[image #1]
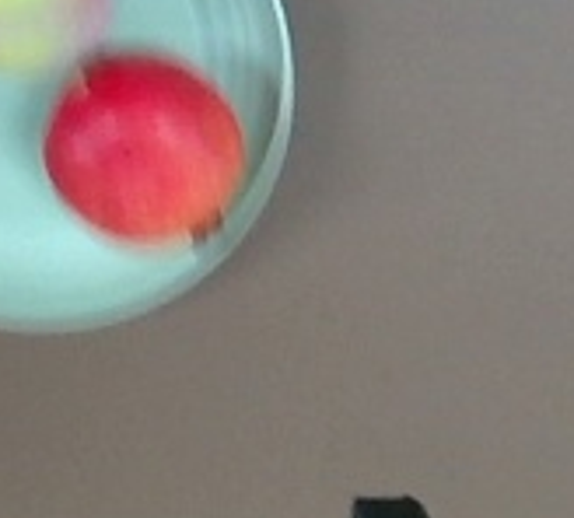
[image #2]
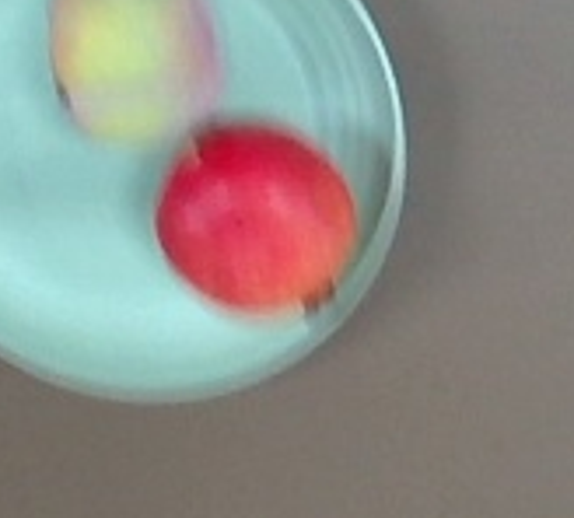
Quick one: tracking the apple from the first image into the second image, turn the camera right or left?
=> Right.
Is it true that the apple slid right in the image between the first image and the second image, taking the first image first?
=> Yes.
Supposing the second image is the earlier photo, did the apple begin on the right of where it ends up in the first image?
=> Yes.
